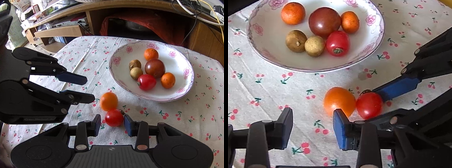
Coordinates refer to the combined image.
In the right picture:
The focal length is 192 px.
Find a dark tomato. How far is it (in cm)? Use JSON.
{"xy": [325, 22], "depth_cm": 23.0}
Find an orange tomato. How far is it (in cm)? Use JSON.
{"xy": [338, 100], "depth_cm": 18.0}
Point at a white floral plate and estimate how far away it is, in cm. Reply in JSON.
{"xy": [373, 44], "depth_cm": 21.5}
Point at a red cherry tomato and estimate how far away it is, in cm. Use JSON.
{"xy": [369, 105], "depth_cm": 17.6}
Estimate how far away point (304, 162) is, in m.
0.163
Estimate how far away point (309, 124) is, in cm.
18.9
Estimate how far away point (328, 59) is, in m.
0.229
